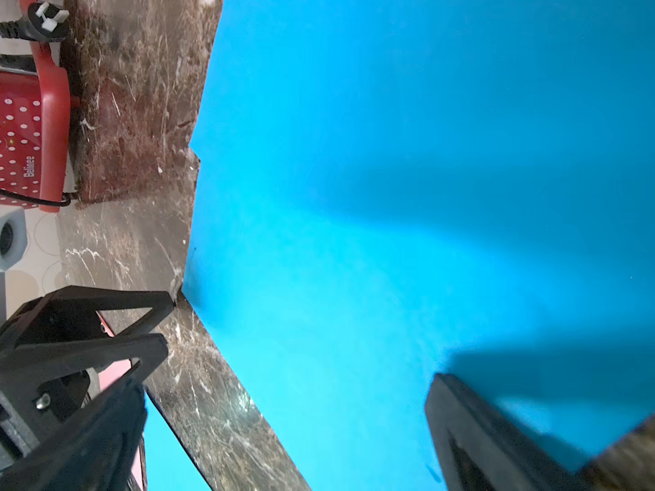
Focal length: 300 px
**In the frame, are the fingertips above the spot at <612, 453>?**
Yes.

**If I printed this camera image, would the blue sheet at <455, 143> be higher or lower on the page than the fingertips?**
Higher.

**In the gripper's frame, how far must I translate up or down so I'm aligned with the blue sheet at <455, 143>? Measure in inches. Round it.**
Up: 3 inches.

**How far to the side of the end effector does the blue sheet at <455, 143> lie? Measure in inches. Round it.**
Right: 2 inches.

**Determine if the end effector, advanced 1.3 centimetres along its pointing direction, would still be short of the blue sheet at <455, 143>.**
Yes.

